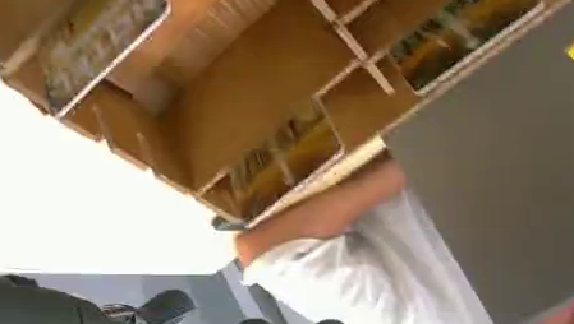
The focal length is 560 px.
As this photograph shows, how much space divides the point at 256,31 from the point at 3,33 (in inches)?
4.70

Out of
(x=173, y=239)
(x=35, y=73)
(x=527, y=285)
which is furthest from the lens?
(x=173, y=239)

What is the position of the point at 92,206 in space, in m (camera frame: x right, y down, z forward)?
(-0.169, 0.038, 0.469)

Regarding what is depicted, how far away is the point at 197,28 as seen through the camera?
0.271 m

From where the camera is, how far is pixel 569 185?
1.264 feet

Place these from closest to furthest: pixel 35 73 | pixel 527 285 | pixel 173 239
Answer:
pixel 35 73
pixel 527 285
pixel 173 239

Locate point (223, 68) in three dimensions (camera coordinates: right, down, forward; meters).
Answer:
(-0.033, -0.048, 0.287)

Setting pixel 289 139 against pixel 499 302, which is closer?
pixel 289 139

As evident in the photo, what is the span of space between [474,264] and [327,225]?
0.334 m

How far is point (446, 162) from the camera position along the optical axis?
1.462 ft

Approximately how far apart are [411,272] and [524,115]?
1.107 ft

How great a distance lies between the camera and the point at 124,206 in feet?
1.641

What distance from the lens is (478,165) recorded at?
43.0 cm

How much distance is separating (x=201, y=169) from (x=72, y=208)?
0.223 m

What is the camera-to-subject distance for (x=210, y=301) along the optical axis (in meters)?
1.727

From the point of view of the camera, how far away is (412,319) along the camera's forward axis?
0.669m

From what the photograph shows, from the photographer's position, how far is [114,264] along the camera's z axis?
60.4 cm

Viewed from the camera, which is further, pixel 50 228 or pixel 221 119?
pixel 50 228

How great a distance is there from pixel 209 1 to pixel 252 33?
0.030 metres

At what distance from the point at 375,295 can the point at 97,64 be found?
0.560 metres

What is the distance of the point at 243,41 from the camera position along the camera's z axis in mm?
284

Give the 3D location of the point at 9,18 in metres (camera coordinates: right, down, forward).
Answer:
(-0.108, -0.056, 0.211)

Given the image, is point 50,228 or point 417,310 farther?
point 417,310
